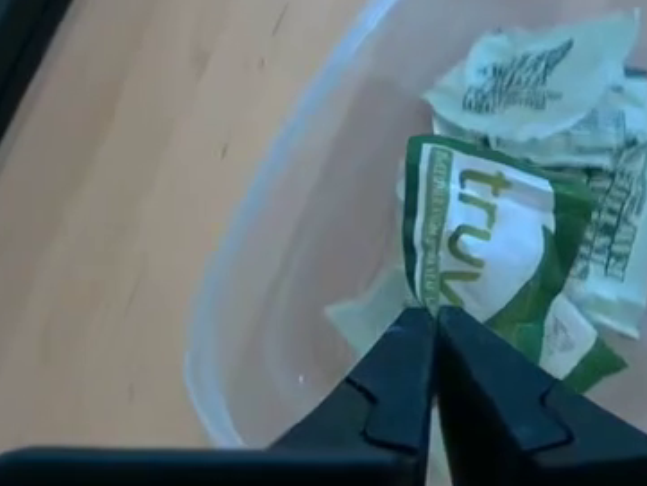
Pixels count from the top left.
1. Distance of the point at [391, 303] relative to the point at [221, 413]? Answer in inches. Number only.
2.3
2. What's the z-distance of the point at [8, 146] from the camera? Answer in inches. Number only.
7.7
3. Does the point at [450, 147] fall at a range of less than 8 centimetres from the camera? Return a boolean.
false
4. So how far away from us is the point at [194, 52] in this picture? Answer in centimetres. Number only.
18.7
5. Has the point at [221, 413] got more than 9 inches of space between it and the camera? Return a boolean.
false
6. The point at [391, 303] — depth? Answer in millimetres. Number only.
147
